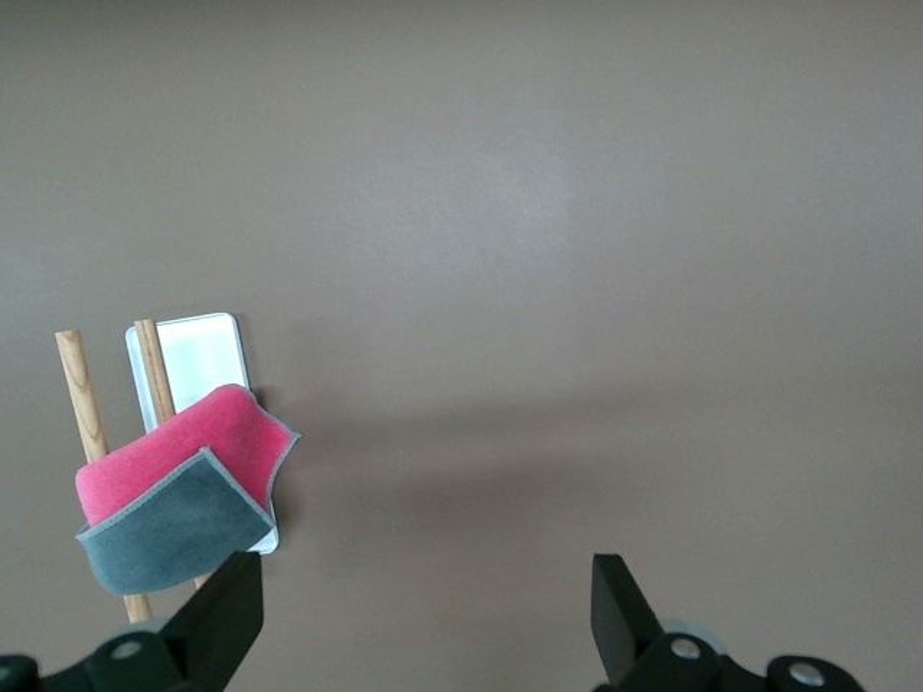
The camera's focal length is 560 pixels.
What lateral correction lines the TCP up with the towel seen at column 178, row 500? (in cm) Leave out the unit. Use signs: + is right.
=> -20.8
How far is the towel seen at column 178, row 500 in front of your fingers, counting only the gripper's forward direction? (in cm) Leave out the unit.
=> 25.0
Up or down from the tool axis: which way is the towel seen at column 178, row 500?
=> down
